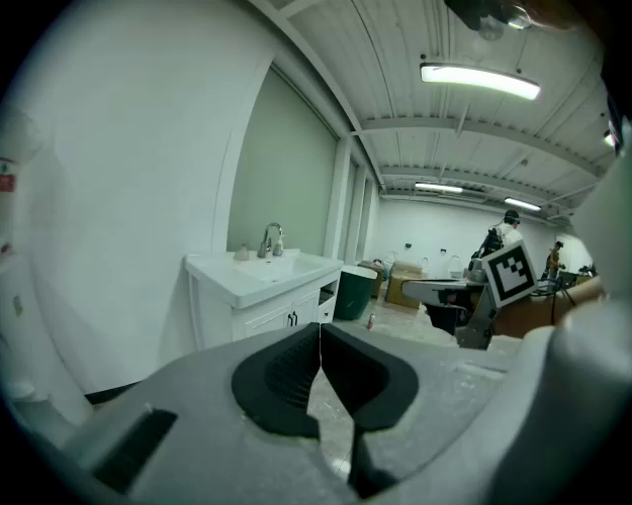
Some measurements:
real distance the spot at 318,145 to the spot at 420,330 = 2.8 m.
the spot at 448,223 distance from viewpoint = 3.8 m.
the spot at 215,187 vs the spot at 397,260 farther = The spot at 397,260.
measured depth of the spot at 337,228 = 2.3 m.
